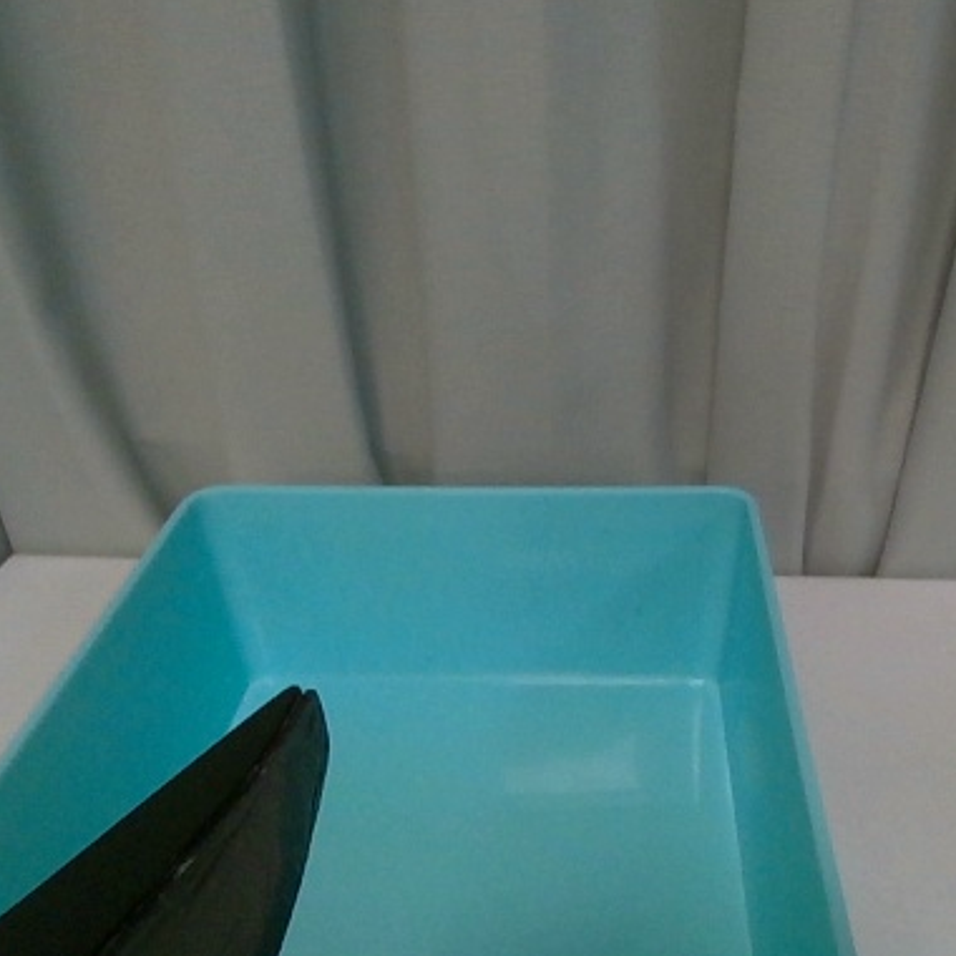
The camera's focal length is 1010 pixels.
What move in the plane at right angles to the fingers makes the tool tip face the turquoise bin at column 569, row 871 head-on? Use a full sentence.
Lining up the fingers on the turquoise bin at column 569, row 871 means moving them 2.9 cm left and 24.6 cm down.
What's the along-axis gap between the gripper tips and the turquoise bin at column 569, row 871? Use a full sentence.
The along-axis distance from the fingertips to the turquoise bin at column 569, row 871 works out to 17.7 cm.
